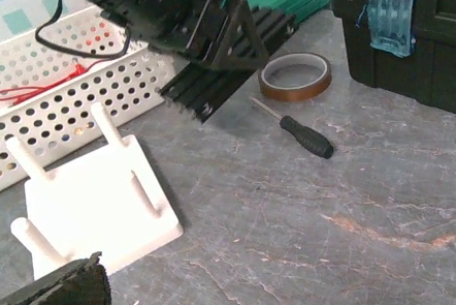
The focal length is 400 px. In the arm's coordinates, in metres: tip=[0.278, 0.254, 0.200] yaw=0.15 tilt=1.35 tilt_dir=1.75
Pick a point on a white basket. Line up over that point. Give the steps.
White basket: pixel (55, 123)
Going straight down, the gripper lands: below the picture
Gap right in the picture: about -0.277 m
Gap up in the picture: about 0.290 m
Picture right, in the arm's axes = (cos(yaw), sin(yaw)) = (cos(0.15), sin(0.15)) = (0.989, 0.149)
Picture up, in the arm's axes = (-sin(yaw), cos(yaw)) = (-0.149, 0.989)
Move = gap right * picture right + gap up * picture up = -0.277 * (0.989, 0.149) + 0.290 * (-0.149, 0.989) = (-0.317, 0.246) m
Goal = tip + move = (0.278, 0.254) + (-0.317, 0.246) = (-0.039, 0.500) m
Distance to move = sqrt((-0.317)^2 + 0.246^2) = 0.401 m
Lined up already (within 0.02 m)? 0.401 >= 0.02, so no
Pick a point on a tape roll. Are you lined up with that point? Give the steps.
Tape roll: pixel (300, 92)
Going straight down, the gripper lands: below the picture
Gap right in the picture: about -0.009 m
Gap up in the picture: about 0.345 m
Picture right, in the arm's axes = (cos(yaw), sin(yaw)) = (cos(0.15), sin(0.15)) = (0.989, 0.149)
Picture up, in the arm's axes = (-sin(yaw), cos(yaw)) = (-0.149, 0.989)
Move = gap right * picture right + gap up * picture up = -0.009 * (0.989, 0.149) + 0.345 * (-0.149, 0.989) = (-0.060, 0.340) m
Goal = tip + move = (0.278, 0.254) + (-0.060, 0.340) = (0.218, 0.594) m
Distance to move = sqrt((-0.060)^2 + 0.340^2) = 0.345 m
Lined up (within 0.02 m)? 0.345 >= 0.02, so no
